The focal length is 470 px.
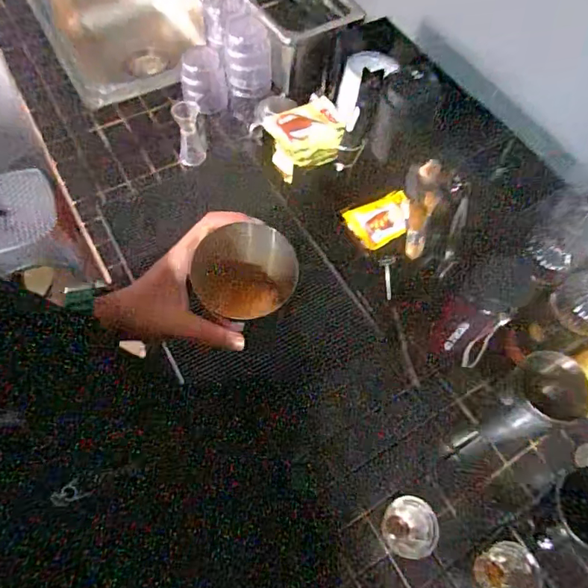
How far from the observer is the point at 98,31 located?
4.120 feet

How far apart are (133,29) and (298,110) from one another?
0.769 m

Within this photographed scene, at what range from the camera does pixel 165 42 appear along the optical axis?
126.3 centimetres

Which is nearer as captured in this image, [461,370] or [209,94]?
[461,370]

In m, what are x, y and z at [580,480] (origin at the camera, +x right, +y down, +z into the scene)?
(0.357, 0.232, 0.586)

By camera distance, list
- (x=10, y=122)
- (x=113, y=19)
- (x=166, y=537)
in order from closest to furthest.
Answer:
(x=166, y=537) → (x=113, y=19) → (x=10, y=122)

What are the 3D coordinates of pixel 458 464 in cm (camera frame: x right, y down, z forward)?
(22.7, 23.5, 64.8)

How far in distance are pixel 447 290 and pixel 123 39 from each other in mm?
1113

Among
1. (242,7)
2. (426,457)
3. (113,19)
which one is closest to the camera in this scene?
(426,457)

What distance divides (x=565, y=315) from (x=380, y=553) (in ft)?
1.269

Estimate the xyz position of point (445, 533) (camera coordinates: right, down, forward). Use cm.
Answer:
(19.2, 30.3, 59.6)

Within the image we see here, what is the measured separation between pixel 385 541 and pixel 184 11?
130.5 cm

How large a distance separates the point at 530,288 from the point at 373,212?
241 mm

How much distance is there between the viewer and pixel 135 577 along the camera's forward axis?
41.8cm

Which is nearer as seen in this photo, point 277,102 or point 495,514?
point 495,514

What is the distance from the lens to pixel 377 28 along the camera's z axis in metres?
0.762

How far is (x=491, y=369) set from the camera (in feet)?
2.214

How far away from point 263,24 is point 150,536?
2.765 ft

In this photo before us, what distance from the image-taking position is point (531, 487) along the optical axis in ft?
1.986

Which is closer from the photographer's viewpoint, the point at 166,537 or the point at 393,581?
the point at 166,537

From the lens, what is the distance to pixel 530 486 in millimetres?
606

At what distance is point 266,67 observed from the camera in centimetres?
83.4

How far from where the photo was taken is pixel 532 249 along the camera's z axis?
0.625 metres
